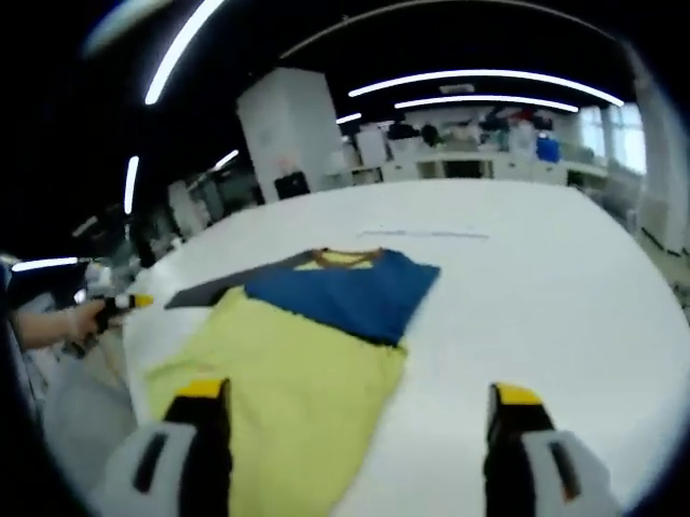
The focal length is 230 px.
[request] Report the depth value at the yellow-and-blue T-shirt at <297, 355>. [centimetres] Just the number.
[reply] 23.6
[request] Estimate how far from the lens pixel <479, 217> is. [centimetres] Just the number.
[reply] 45.5
[request] How far into the scene is pixel <391, 239>, counting from the camera in centimetres? Just the number.
[reply] 45.0
[request] How far is pixel <449, 206> from where the picture was taken in centimetres? Just the number.
[reply] 56.1
[request] Quick one: depth of pixel <272, 239> in centimetres? Just the number.
[reply] 66.5
[request] What depth does the camera see pixel <211, 237> at in centimetres? Just the number.
[reply] 108.3
[request] Can you measure the yellow-and-blue T-shirt at <297, 355> to pixel <211, 237> in centimetres? Just the number.
[reply] 117.0
[request] What's the depth of pixel <446, 197> in this frame in centimetres? Just the number.
[reply] 63.1
